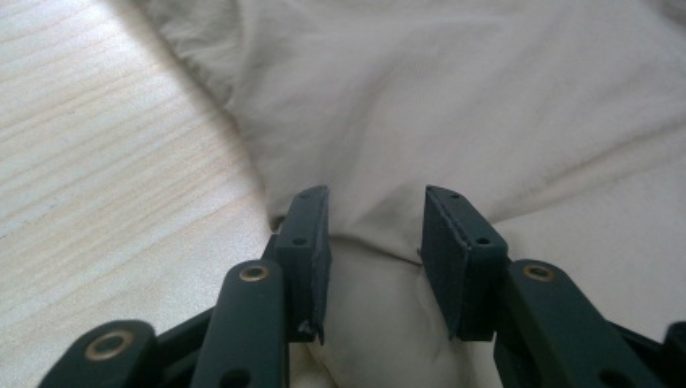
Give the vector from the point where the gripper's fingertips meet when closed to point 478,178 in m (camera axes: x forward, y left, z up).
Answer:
(0.013, -0.039, 0.013)

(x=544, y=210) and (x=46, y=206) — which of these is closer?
(x=46, y=206)

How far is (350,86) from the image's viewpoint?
0.430ft

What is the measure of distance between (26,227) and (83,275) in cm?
2.3

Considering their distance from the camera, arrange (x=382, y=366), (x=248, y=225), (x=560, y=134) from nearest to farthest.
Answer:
1. (x=382, y=366)
2. (x=248, y=225)
3. (x=560, y=134)

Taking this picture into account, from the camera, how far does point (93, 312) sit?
3.70 inches

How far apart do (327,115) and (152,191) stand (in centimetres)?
6.2

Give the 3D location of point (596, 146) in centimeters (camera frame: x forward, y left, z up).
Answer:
(15.1, -11.0, 2.1)

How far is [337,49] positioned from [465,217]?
0.092 meters

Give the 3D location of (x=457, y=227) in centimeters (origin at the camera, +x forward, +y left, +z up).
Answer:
(8.0, -2.6, -0.7)

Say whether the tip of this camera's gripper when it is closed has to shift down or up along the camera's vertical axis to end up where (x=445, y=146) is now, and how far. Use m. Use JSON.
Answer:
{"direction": "up", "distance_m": 0.026}

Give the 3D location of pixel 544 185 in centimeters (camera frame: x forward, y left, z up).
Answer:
(13.6, -7.8, 0.4)

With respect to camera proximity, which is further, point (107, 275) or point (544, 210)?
point (544, 210)

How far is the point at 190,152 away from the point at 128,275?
4.4 centimetres

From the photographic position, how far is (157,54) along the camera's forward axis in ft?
0.445

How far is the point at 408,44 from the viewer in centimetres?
15.9

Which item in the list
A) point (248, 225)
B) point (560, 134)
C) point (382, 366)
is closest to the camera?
point (382, 366)

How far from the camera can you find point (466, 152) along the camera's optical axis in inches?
5.25

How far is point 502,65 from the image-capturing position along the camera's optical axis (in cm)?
16.8

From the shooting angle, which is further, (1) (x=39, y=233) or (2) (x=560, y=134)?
(2) (x=560, y=134)

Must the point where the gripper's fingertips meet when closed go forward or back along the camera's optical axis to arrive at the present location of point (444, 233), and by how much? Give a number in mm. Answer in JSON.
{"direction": "back", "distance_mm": 30}

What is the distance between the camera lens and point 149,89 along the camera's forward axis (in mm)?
129

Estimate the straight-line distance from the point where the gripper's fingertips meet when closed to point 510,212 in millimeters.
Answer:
51

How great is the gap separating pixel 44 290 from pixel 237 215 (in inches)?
2.12

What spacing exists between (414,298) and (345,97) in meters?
0.073

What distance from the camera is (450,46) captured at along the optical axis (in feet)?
0.543

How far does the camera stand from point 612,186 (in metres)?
0.145
